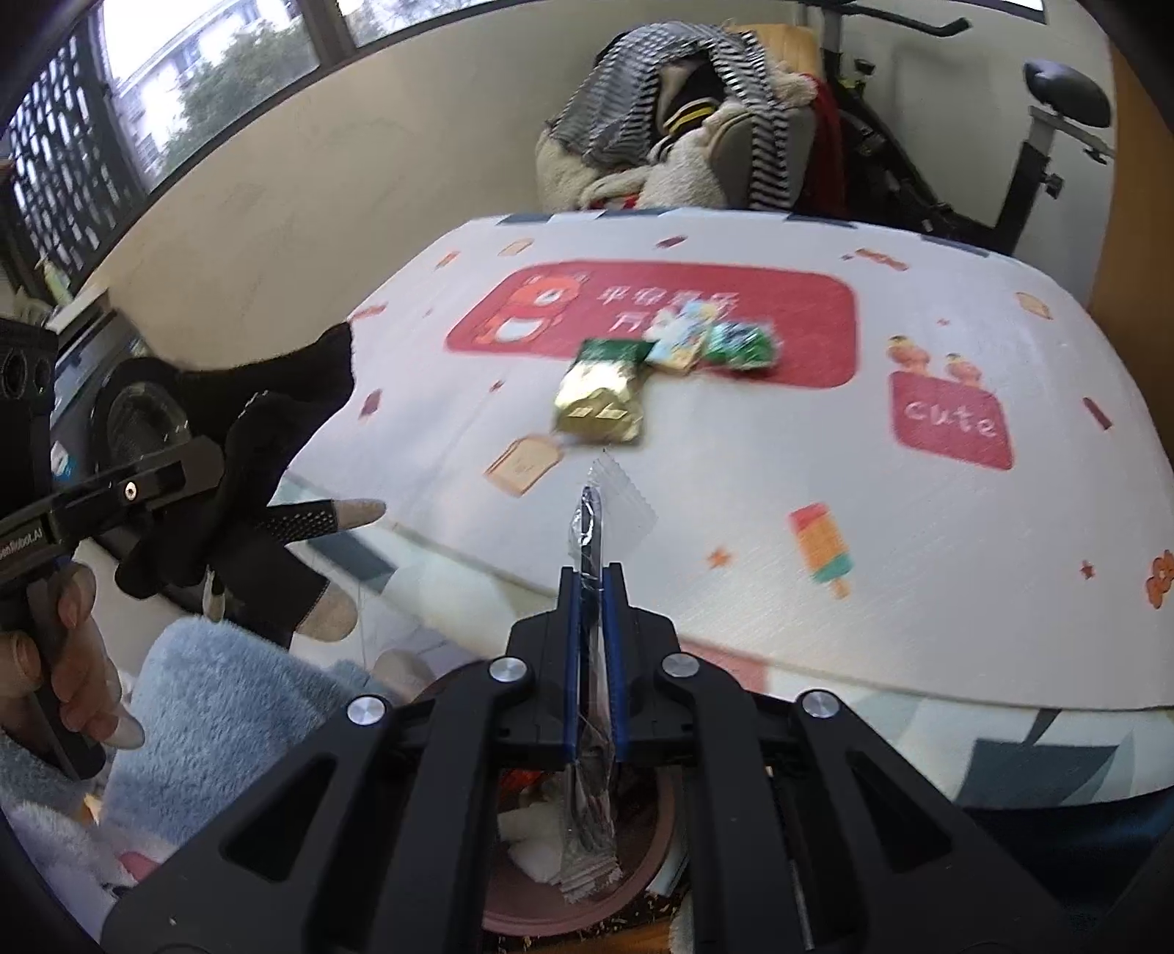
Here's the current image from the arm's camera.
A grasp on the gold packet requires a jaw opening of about 5.3 cm.
